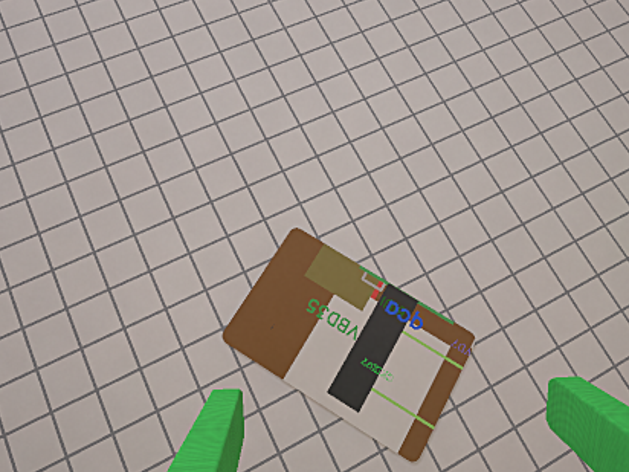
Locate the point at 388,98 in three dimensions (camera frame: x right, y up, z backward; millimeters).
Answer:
(34, 63, -189)

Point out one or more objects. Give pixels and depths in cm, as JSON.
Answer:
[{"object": "card", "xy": [351, 342], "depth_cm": 15.4}]

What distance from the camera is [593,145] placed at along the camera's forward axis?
0.19 m

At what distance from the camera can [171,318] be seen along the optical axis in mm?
153

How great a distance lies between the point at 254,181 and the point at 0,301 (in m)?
0.11

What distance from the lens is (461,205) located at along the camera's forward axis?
0.577 ft

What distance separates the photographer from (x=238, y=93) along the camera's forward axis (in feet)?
0.60

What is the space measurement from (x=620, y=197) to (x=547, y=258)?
48mm

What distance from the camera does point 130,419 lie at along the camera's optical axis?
0.463 feet

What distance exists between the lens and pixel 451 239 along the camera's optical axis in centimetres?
17.1

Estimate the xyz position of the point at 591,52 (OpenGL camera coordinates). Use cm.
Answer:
(13.7, 9.0, -20.6)

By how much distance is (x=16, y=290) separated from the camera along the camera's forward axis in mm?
151

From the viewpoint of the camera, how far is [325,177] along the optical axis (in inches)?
6.88

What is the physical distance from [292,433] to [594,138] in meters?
0.19
